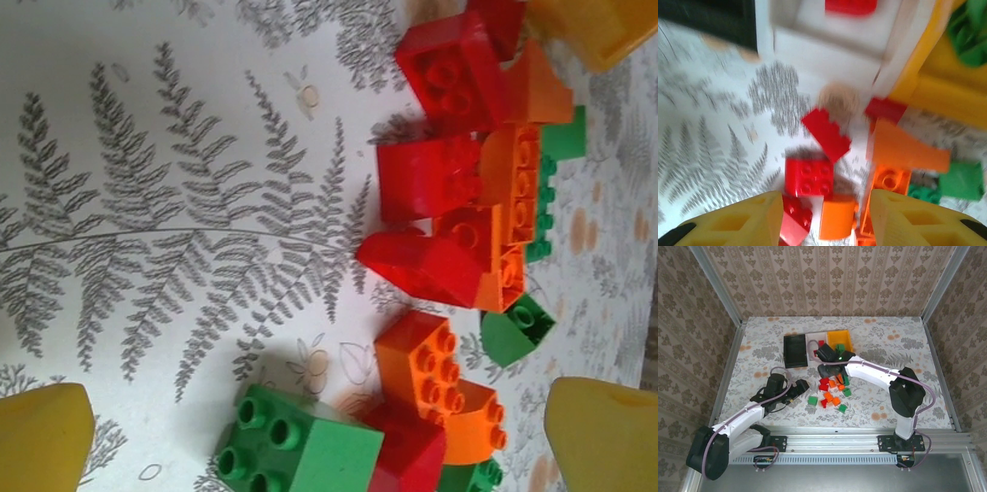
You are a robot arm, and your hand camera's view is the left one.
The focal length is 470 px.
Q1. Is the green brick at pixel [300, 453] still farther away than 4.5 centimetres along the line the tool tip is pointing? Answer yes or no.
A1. No.

